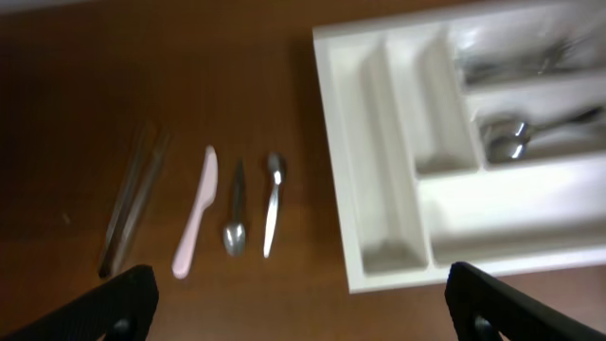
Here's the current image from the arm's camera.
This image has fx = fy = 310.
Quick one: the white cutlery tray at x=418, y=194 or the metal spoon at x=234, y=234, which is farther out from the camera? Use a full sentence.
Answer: Between the white cutlery tray at x=418, y=194 and the metal spoon at x=234, y=234, the one that lies farther from the camera is the metal spoon.
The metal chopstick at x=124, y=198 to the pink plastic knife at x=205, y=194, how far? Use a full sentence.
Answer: The real-world distance between the metal chopstick at x=124, y=198 and the pink plastic knife at x=205, y=194 is approximately 121 mm.
